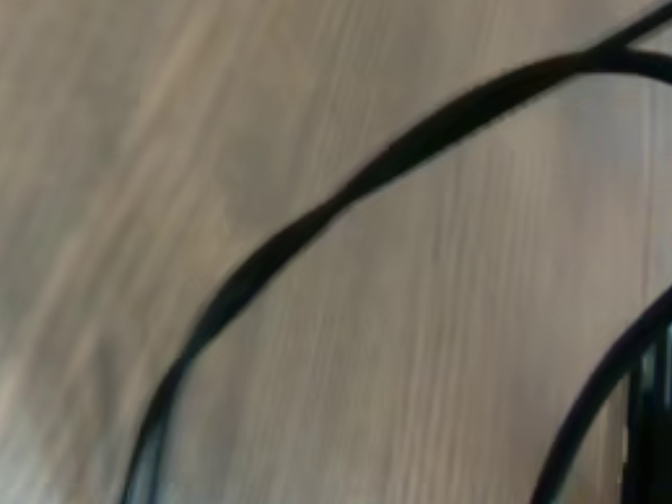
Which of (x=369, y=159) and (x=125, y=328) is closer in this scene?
(x=125, y=328)

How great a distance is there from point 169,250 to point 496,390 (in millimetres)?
205

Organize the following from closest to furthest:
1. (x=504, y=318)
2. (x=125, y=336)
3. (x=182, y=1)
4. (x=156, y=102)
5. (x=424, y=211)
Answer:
(x=125, y=336)
(x=156, y=102)
(x=182, y=1)
(x=424, y=211)
(x=504, y=318)

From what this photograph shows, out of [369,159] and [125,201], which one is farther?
[369,159]

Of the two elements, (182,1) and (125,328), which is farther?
(182,1)

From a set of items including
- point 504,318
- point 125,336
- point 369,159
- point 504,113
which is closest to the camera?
point 125,336

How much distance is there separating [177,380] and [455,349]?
0.550 ft

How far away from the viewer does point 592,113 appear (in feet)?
1.909

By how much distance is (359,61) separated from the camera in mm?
385

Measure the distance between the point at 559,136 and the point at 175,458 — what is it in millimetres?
354

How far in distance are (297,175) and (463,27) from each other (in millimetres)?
177

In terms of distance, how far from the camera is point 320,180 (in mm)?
344

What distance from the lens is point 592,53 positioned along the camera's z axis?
0.605 metres

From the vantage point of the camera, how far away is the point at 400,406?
14.05 inches

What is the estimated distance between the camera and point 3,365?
21.5cm

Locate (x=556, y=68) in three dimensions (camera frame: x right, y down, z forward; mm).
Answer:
(128, -110, 554)

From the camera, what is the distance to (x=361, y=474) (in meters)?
0.328

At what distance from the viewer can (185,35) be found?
29.9cm

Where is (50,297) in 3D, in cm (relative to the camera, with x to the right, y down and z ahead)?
(-8.2, 1.3, 23.2)

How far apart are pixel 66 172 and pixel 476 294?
0.762 ft

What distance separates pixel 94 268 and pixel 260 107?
107 millimetres

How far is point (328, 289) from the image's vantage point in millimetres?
335

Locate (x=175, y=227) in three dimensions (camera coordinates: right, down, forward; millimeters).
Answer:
(-53, -8, 277)
